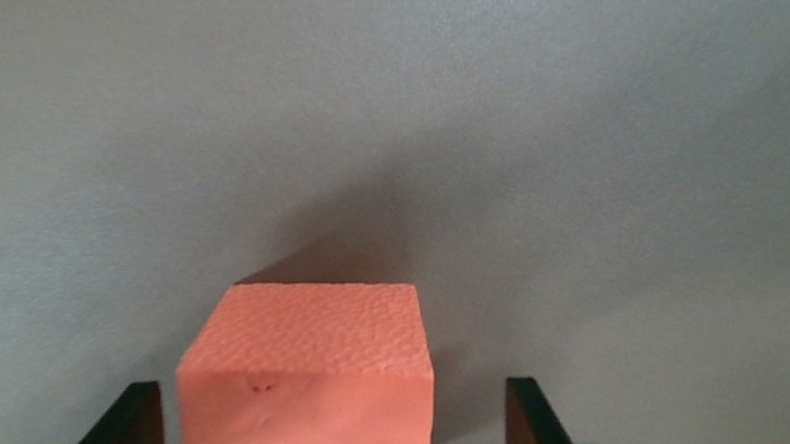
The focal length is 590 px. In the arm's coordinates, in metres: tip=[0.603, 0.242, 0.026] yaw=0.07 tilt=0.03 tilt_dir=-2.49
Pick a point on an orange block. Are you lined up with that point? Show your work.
Orange block: pixel (304, 408)
Going straight down, the gripper lands at: (334, 389)
Error right in the picture ≈ -0.003 m
Error up in the picture ≈ 0.012 m, after correcting for the viewing angle (in raw pixels, the point is below the landing spot)
Picture right, in the arm's axes = (cos(yaw), sin(yaw)) = (cos(0.07), sin(0.07)) = (0.998, 0.070)
Picture up, in the arm's axes = (-sin(yaw), cos(yaw)) = (-0.070, 0.998)
Move = error right * picture right + error up * picture up = -0.003 * (0.998, 0.070) + 0.012 * (-0.070, 0.998) = (-0.004, 0.012) m
Target = tip + move = (0.603, 0.242) + (-0.004, 0.012) = (0.599, 0.254) m
Distance to move = sqrt((-0.004)^2 + 0.012^2) = 0.013 m
Lined up (within 0.02 m)? 0.013 < 0.02, so yes
